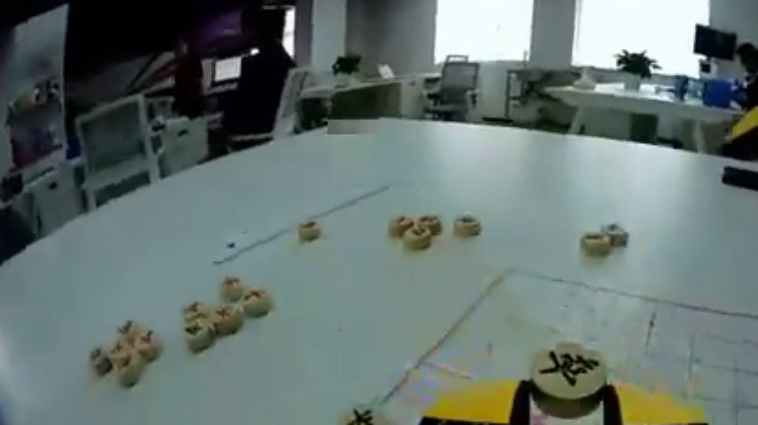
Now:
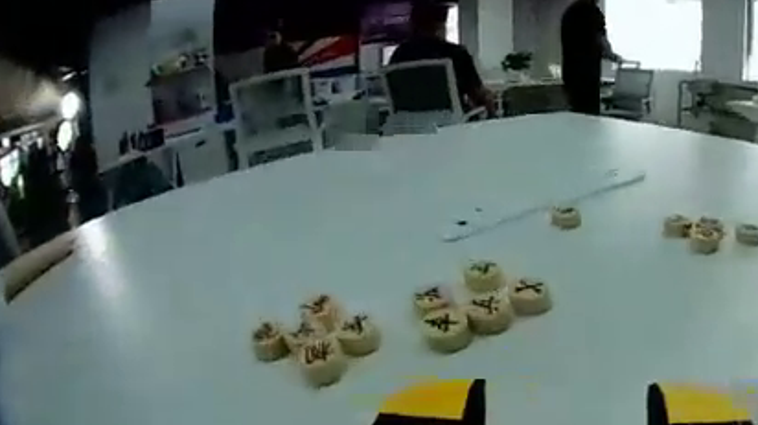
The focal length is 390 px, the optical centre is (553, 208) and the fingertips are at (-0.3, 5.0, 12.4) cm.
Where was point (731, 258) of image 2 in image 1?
[441, 251]
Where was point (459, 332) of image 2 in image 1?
[202, 335]
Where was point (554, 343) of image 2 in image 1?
[270, 337]
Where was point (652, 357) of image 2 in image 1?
[342, 346]
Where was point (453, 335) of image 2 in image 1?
[198, 338]
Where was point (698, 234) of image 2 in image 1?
[411, 233]
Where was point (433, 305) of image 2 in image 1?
[192, 316]
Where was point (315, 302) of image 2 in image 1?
[124, 326]
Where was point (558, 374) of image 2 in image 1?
[264, 361]
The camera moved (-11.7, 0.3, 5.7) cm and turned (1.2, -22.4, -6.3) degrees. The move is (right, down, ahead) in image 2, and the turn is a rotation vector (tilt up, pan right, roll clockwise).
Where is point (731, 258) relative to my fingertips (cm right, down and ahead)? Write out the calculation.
Match in image 1: (441, 251)
Lens distortion: too large to triangulate
Depth by eye ~ 29.9 cm
Right of the camera ~ 14.8 cm
Down from the camera ~ 4.2 cm
From the fingertips = (right, down, depth) - fingertips = (14.8, 4.2, 29.9) - (-0.3, 5.0, 12.4) = (15.1, -0.8, 17.5) cm
Would closing now pinch that exact spot? no
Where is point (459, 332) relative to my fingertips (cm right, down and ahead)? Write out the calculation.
Match in image 1: (202, 335)
Lens distortion: too large to triangulate
Depth by eye ~ 20.1 cm
Right of the camera ~ -5.1 cm
Down from the camera ~ 6.8 cm
From the fingertips = (right, down, depth) - fingertips = (-5.1, 6.8, 20.1) - (-0.3, 5.0, 12.4) = (-4.8, 1.8, 7.7) cm
Would closing now pinch that exact spot? no
